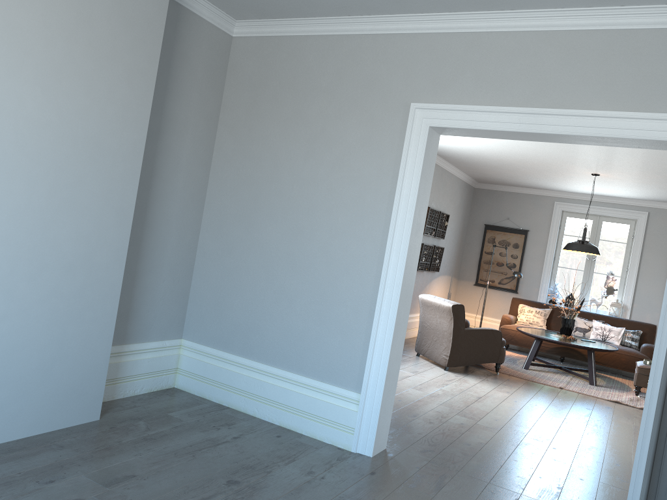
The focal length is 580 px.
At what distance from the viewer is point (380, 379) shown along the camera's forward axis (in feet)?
11.7

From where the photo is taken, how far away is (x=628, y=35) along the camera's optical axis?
10.0ft

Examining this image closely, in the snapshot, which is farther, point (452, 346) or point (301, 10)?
point (452, 346)

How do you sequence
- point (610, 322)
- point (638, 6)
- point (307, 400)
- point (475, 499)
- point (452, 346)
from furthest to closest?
point (610, 322), point (452, 346), point (307, 400), point (475, 499), point (638, 6)

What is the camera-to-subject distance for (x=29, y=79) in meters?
2.73

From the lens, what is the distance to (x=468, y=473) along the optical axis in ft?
11.7

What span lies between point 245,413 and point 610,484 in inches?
97.3

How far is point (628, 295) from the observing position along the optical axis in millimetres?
9375

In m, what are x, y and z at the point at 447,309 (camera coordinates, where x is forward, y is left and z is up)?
(6.67, -1.32, -0.73)

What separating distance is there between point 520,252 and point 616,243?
1.54 meters

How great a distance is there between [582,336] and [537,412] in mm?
3952

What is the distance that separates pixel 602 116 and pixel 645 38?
0.45 m

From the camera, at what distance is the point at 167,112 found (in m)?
3.88

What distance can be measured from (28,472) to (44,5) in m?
2.18

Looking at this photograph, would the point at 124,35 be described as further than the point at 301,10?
No

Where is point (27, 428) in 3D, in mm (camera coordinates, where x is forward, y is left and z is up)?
(3005, 1594, -946)

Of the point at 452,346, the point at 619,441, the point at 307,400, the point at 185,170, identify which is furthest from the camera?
the point at 452,346

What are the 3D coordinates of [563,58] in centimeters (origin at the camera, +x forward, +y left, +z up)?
(321, -127, 104)

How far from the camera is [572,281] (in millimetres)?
9840

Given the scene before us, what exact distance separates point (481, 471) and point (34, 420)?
103 inches

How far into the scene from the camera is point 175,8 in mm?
3795

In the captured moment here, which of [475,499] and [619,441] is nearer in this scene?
[475,499]

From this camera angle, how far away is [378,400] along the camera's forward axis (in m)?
3.56
